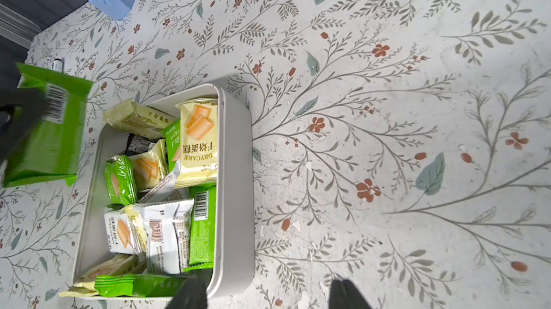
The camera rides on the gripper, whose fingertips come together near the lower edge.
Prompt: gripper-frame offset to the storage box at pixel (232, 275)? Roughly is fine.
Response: Left: 3 cm; down: 12 cm; forward: 10 cm

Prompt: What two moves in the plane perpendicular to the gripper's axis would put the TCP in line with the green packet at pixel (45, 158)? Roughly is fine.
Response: Left: 17 cm; down: 3 cm

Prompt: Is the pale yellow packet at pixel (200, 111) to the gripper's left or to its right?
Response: Left

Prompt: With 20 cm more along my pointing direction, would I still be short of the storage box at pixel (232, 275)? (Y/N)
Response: N

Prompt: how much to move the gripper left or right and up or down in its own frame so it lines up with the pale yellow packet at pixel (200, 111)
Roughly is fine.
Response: Left: 7 cm; down: 3 cm

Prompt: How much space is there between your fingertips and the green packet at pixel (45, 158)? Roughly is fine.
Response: Approximately 21 cm

